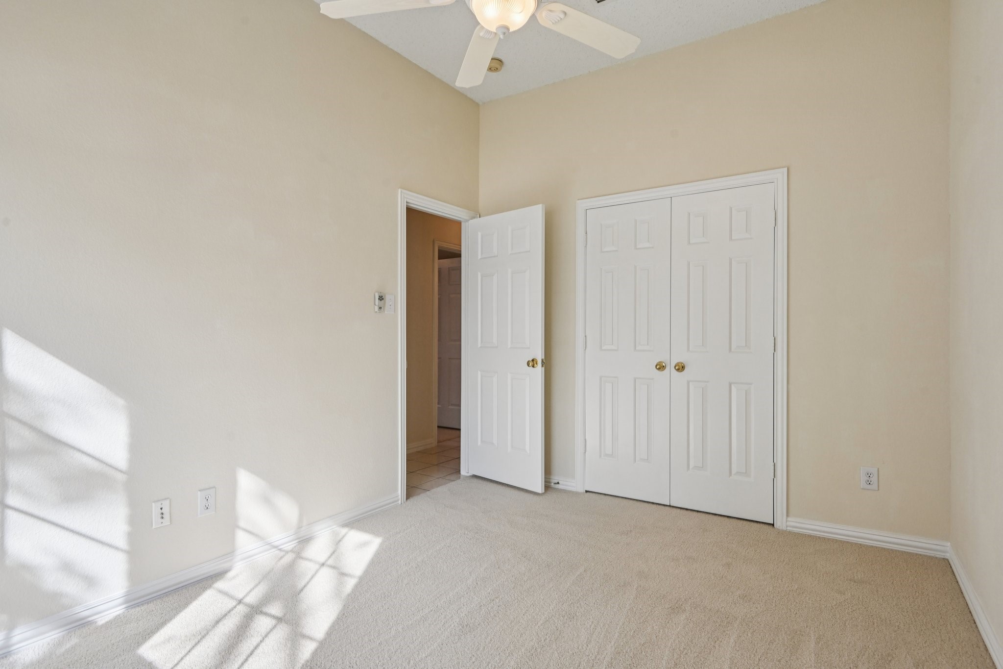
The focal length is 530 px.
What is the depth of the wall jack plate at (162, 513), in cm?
232.8
